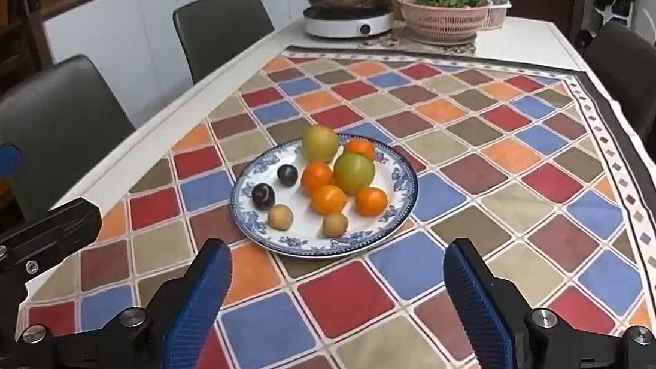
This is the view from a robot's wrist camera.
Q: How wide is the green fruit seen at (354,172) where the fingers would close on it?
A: The width across the green fruit seen at (354,172) works out to 4.4cm.
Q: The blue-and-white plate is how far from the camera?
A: The depth of the blue-and-white plate is 36.1cm.
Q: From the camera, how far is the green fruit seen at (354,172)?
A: In camera coordinates, the green fruit seen at (354,172) has a depth of 40.4cm.
